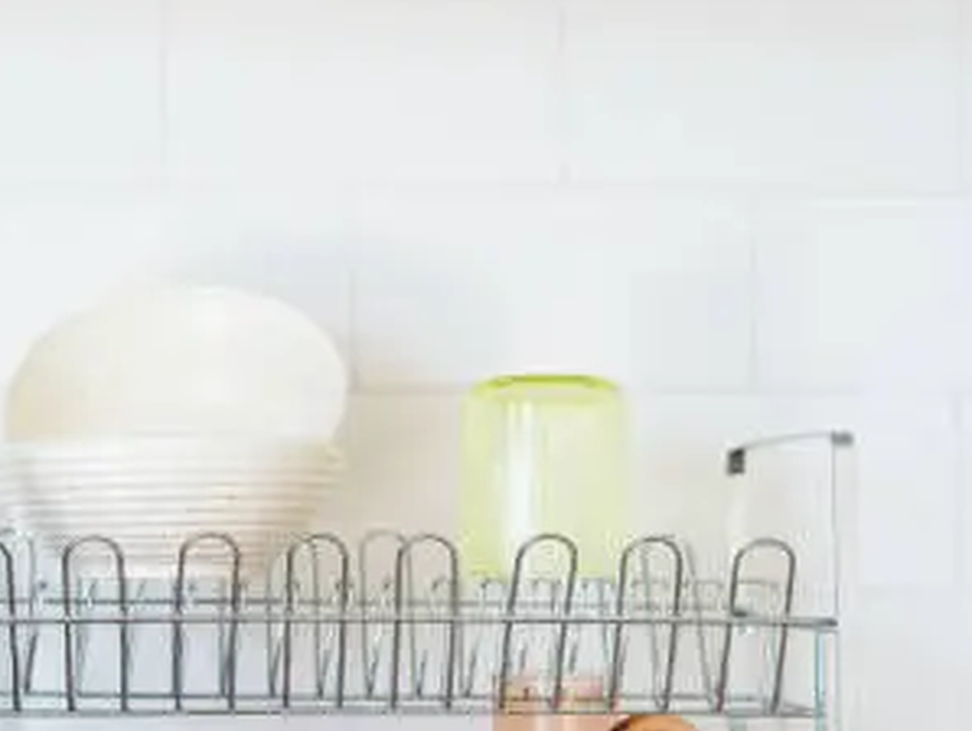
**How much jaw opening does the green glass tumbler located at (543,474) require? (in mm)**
77 millimetres

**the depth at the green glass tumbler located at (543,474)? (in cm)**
140.2 centimetres

